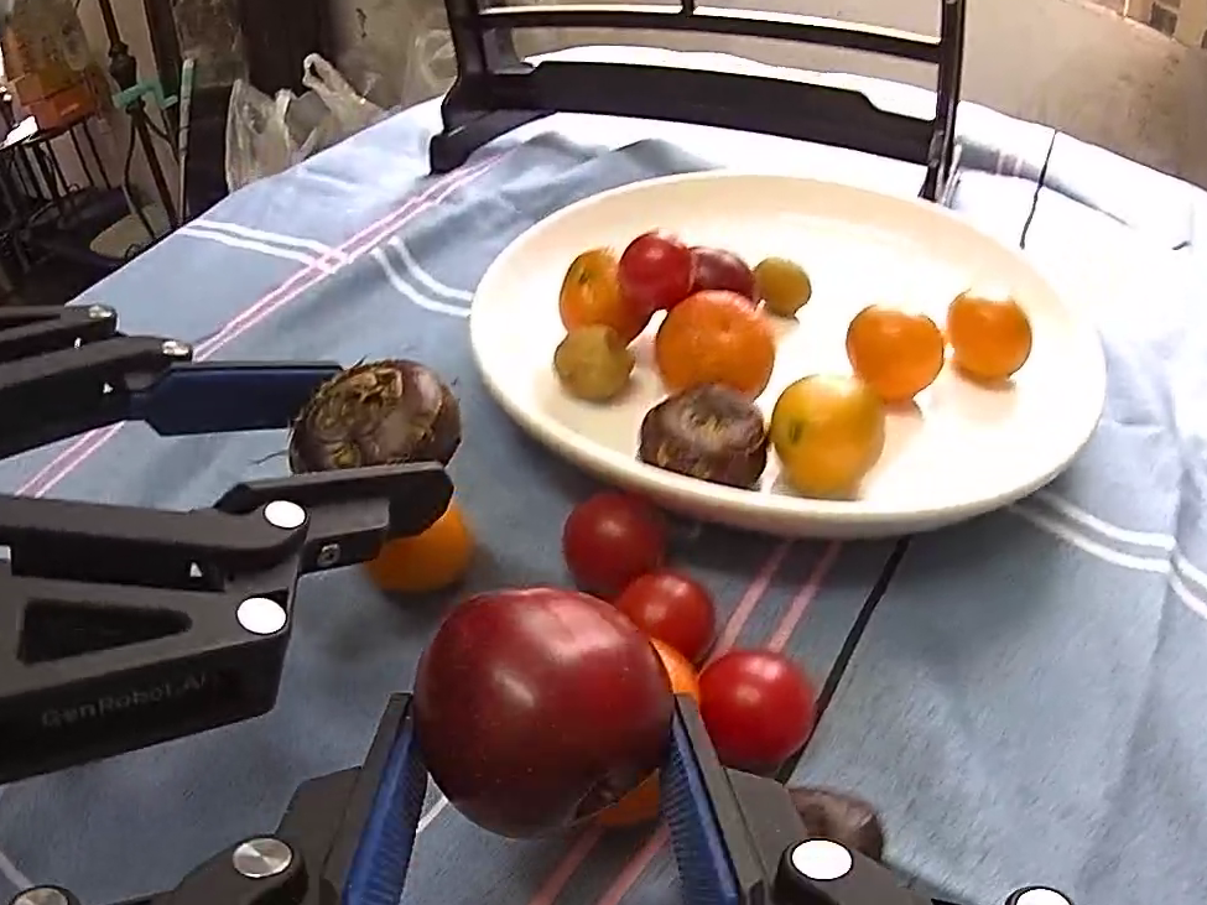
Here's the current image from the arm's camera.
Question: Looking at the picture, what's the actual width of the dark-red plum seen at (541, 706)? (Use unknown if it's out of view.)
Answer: roughly 3.7 centimetres

